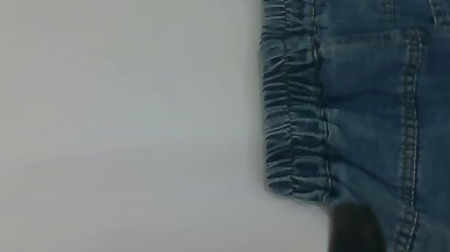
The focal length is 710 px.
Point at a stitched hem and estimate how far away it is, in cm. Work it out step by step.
Position in the image: (295, 124)
Opposite edges: (262, 67), (319, 64)
Size in pixels = sqrt((319 - 262)^2 + (67 - 64)^2) = 57 px
Real size: about 4.3 cm
Depth = focal length * real size / size in pixels = 710 * 4.3 / 57 = 53.6 cm
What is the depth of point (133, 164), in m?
0.500
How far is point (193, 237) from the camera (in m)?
0.467
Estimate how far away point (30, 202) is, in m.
0.482
